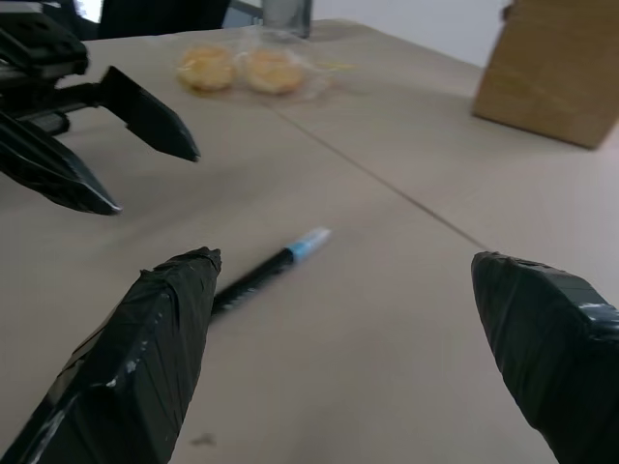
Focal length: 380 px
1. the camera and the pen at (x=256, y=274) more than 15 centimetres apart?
yes
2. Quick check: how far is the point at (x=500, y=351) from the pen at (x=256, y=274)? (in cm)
15 centimetres
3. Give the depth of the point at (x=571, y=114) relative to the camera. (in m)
0.39 metres
